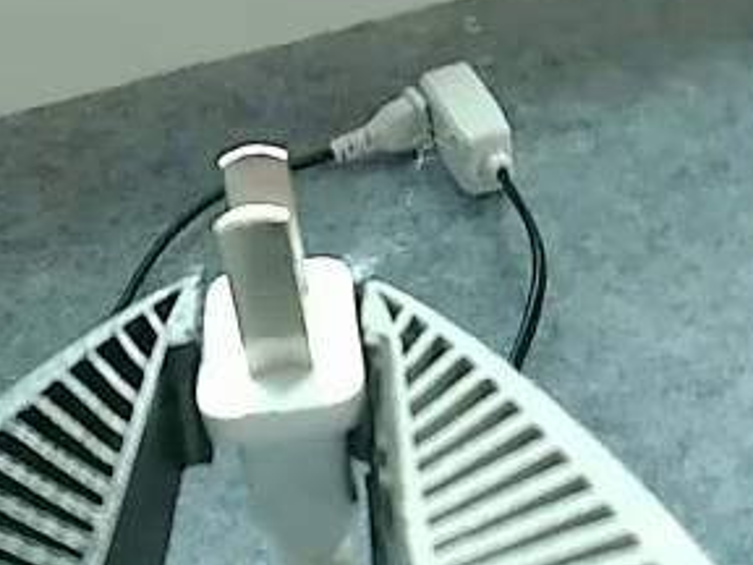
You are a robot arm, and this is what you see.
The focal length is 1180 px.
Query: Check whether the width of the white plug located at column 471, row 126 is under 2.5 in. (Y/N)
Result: Y
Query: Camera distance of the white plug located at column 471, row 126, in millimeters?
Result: The camera is 421 mm from the white plug located at column 471, row 126.
